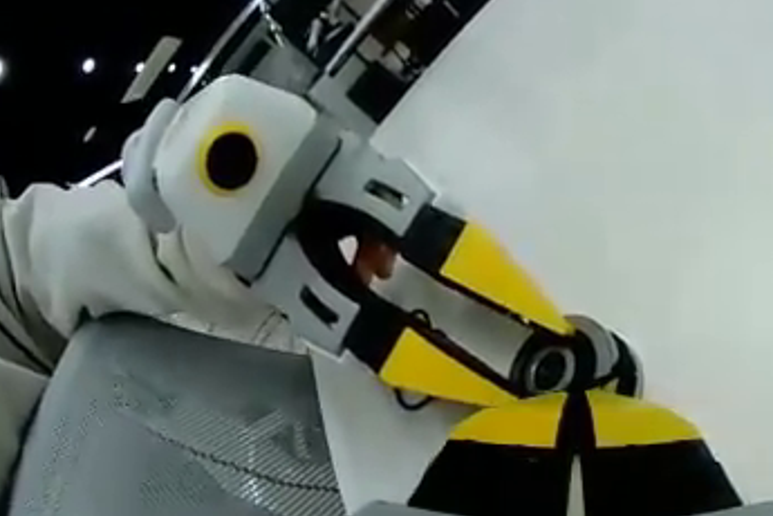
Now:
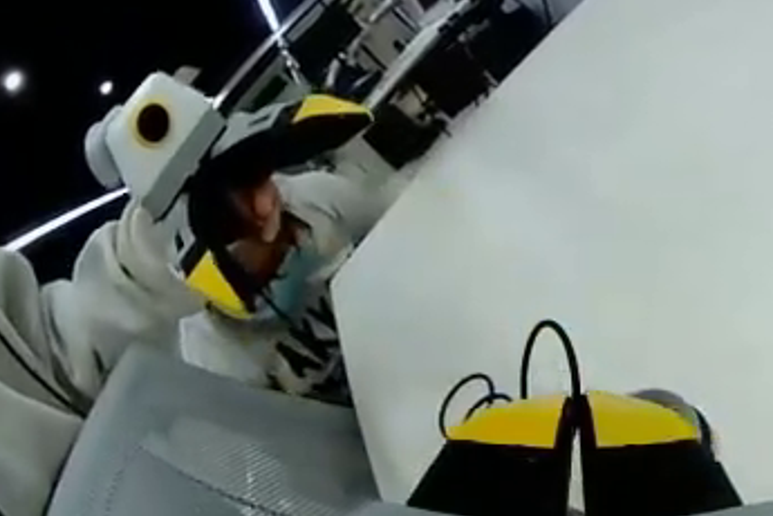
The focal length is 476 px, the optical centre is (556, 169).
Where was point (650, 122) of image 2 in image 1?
[609, 48]
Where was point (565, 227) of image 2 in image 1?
[520, 159]
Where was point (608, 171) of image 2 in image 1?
[565, 100]
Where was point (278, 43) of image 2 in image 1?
[261, 7]
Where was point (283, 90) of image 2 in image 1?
[267, 55]
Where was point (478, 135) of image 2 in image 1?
[446, 78]
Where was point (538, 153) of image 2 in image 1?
[500, 89]
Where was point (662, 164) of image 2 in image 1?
[618, 88]
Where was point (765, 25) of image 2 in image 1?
out of view
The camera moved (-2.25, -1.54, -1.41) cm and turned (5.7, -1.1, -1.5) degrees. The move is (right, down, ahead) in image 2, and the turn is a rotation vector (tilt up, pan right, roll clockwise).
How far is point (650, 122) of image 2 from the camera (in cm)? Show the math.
In image 1: (609, 48)
Lens distortion: small
With the camera's turn undone = (609, 48) rotated by (-5.7, 1.1, 1.5) degrees = (620, 99)
Disparity in x = 620 − 650 = -30 px
Pixels from centre = 620 − 556 = 64 px
Depth = (focal length × move right − pixels from centre × move ahead) ÷ disparity = (476 × (-2.25) − 64 × (-1.41)) ÷ (-30) = (-1071 − (-90.24)) ÷ (-30) = -980.76 ÷ (-30) = 32.7 cm
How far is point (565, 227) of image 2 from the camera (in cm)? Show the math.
In image 1: (520, 159)
Lens distortion: small
With the camera's turn undone = (520, 159) rotated by (-5.7, 1.1, 1.5) degrees = (529, 206)
Disparity in x = 529 − 565 = -36 px
Pixels from centre = 529 − 556 = -27 px
Depth = (focal length × move right − pixels from centre × move ahead) ÷ disparity = (476 × (-2.25) − (-27) × (-1.41)) ÷ (-36) = (-1071 − 38.07) ÷ (-36) = -1109.07 ÷ (-36) = 30.8 cm
